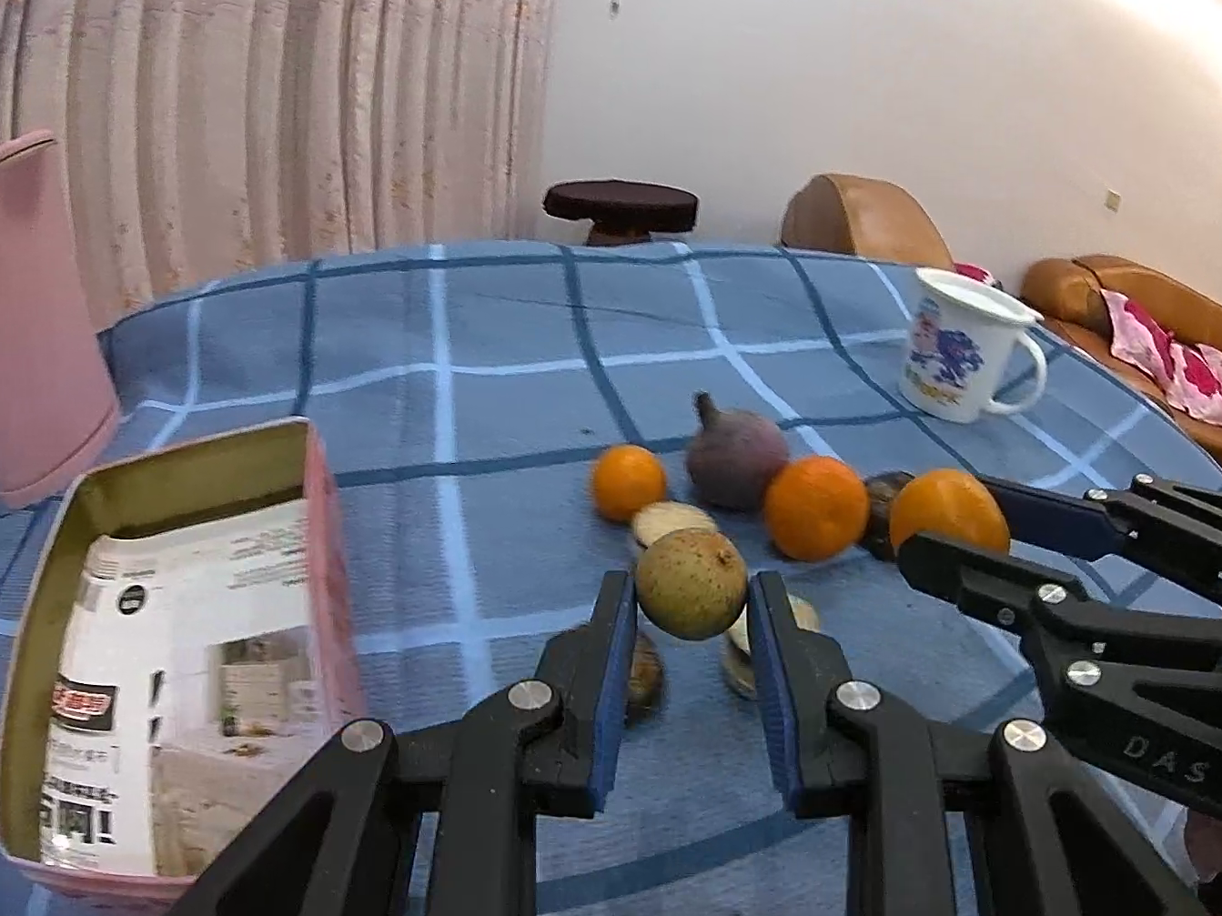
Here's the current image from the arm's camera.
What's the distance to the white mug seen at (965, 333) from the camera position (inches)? 13.9in
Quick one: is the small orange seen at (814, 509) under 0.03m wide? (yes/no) No
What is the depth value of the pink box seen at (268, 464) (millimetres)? 209mm
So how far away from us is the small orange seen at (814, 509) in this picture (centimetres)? 23.4cm
